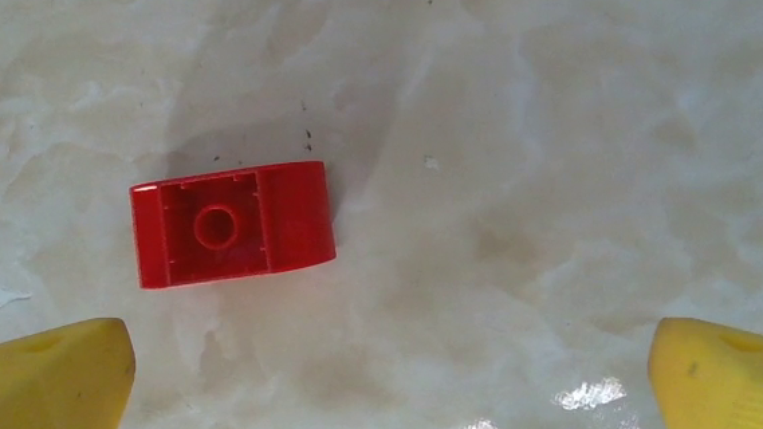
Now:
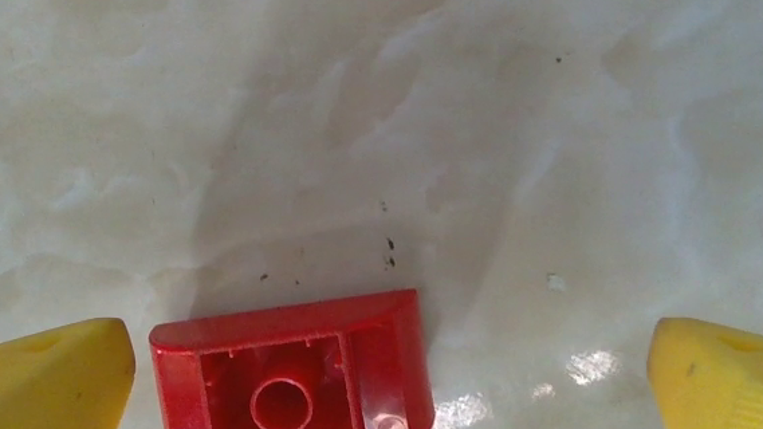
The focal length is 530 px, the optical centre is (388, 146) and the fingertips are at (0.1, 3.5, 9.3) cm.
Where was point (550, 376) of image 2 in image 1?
[426, 234]
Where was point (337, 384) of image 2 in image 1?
[254, 210]
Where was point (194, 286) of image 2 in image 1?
[166, 166]
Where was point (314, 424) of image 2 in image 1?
[238, 243]
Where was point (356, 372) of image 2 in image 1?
[267, 199]
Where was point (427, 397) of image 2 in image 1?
[327, 232]
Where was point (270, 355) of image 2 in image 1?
[210, 192]
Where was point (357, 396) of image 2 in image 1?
[268, 217]
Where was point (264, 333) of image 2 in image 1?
[206, 175]
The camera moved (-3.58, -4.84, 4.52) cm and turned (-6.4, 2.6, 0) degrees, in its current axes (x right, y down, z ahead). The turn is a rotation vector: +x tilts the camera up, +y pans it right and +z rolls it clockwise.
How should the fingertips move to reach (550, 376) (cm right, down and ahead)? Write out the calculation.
Same point in image 1: (426, 234)
Lens distortion: small
With the camera's turn undone = (426, 234) rotated by (6.4, -2.6, 0) degrees = (402, 174)
Parallax in y = 174 - 376 = -202 px
Pixels from centre = 174 - 146 = 28 px
Depth = (focal length * move down - pixels from centre * move ahead) / parallax = (530 * (-4.84) - 28 * 4.52) / (-202) = (-2565.2 - 126.56) / (-202) = -2691.76 / (-202) = 13.3 cm
Right of the camera = (x - centre x) * depth / focal length = (550 - 388) * 13.3 / 530 = 4.1 cm
Down from the camera = (y - centre y) * depth / focal length = (376 - 146) * 13.3 / 530 = 5.8 cm
From the fingertips = (right, down, depth) - fingertips = (4.1, 5.8, 13.3) - (0.1, 3.5, 9.3) = (4.0, 2.3, 4.0) cm
Is that point where the fingertips would close? no
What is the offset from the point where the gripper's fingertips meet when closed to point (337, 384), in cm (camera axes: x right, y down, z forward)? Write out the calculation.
Same point in image 1: (254, 210)
Lens distortion: small
With the camera's turn undone = (254, 210) rotated by (6.4, -2.6, 0) degrees = (229, 151)
Parallax in y = 151 - 384 = -233 px
Pixels from centre = 151 - 146 = 5 px
Depth = (focal length * move down - pixels from centre * move ahead) / parallax = (530 * (-4.84) - 5 * 4.52) / (-233) = (-2565.2 - 22.6) / (-233) = -2587.8 / (-233) = 11.1 cm
Right of the camera = (x - centre x) * depth / focal length = (337 - 388) * 11.1 / 530 = -1.1 cm
Down from the camera = (y - centre y) * depth / focal length = (384 - 146) * 11.1 / 530 = 5.0 cm
From the fingertips = (right, down, depth) - fingertips = (-1.1, 5.0, 11.1) - (0.1, 3.5, 9.3) = (-1.2, 1.5, 1.8) cm
Is that point where the fingertips would close? no
